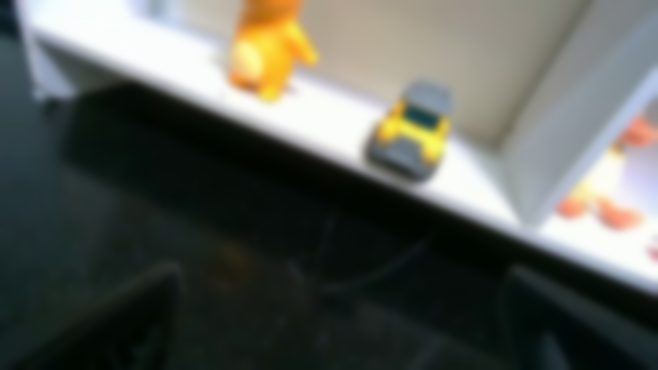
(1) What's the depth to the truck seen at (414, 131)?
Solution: 27.9 cm.
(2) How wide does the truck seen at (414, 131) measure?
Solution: 5.5 cm.
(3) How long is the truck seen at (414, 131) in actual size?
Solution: 9.0 cm.
